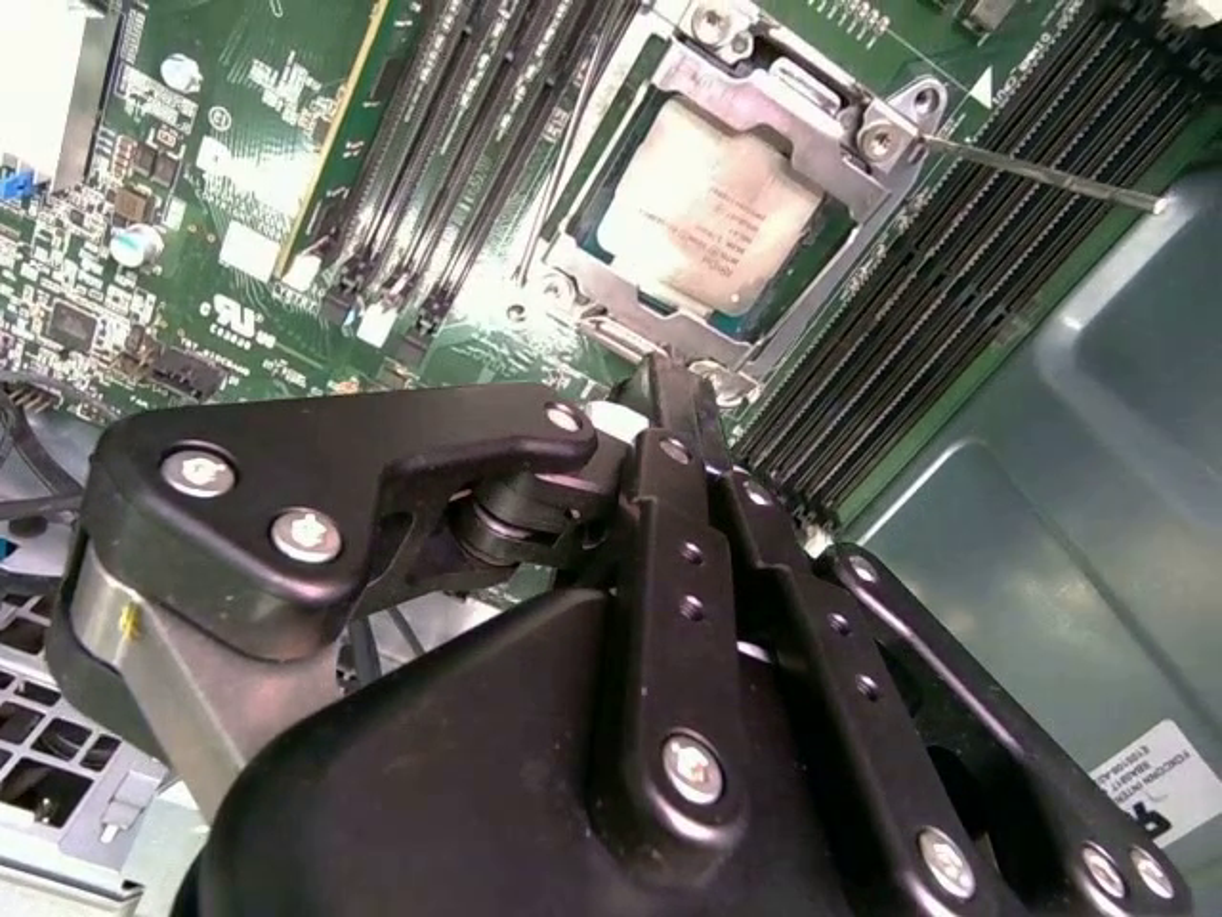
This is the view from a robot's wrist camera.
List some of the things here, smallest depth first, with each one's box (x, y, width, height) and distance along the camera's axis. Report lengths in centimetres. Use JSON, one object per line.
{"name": "black memory slot", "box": [739, 0, 477, 510], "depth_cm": 16.8}
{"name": "black memory slot", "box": [370, 0, 191, 294], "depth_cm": 17.1}
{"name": "metal CPU socket bracket", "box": [544, 4, 403, 403], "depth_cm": 17.4}
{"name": "black memory slot", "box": [336, 0, 143, 258], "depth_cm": 17.6}
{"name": "cylindrical capacitor", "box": [109, 224, 55, 45], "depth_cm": 18.6}
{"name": "green motherboard", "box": [0, 0, 1096, 439], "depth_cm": 18.8}

